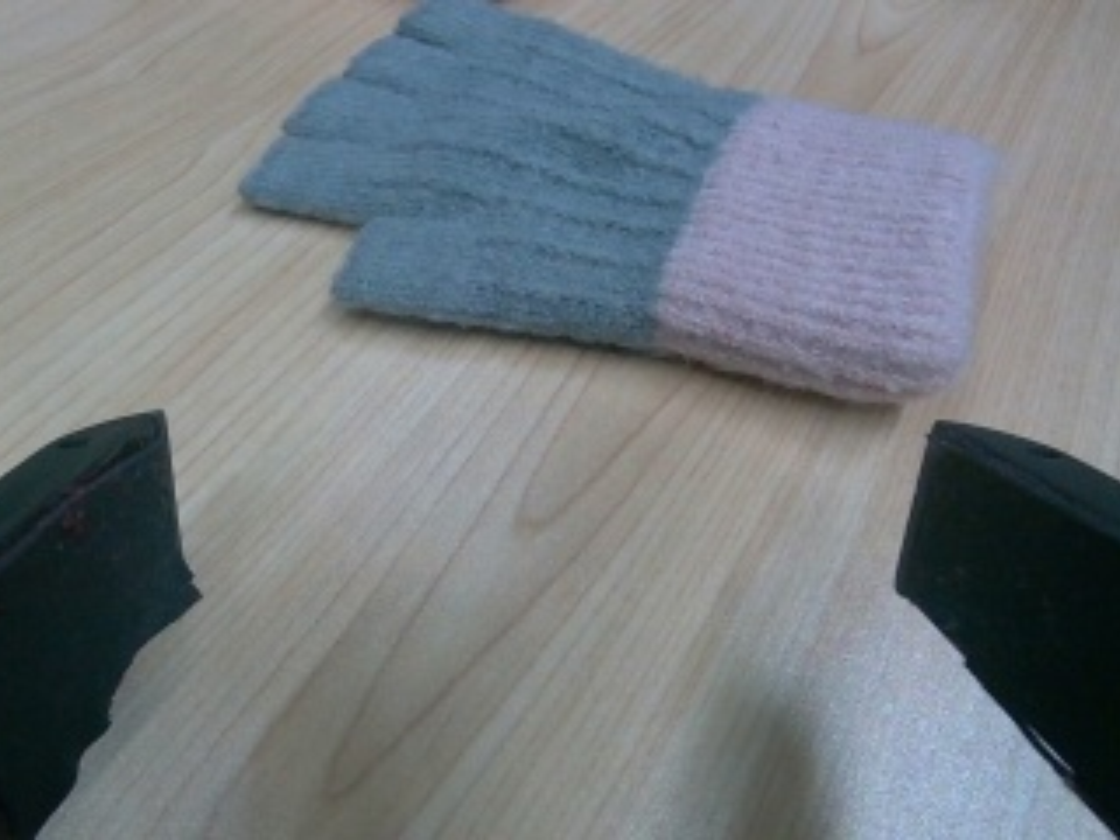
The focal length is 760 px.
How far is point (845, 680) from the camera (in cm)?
11.1
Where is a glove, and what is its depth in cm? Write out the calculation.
Position in the image: (600, 201)
Edges: (285, 130), (974, 257)
Span in the image = √((974 − 285)² + (257 − 130)²) = 701 px
Actual span ≈ 15.3 cm
Distance = focal length × actual span / span in the image = 760 × 15.3 / 701 = 16.6 cm
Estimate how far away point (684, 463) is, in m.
0.135
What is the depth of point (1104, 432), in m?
0.136
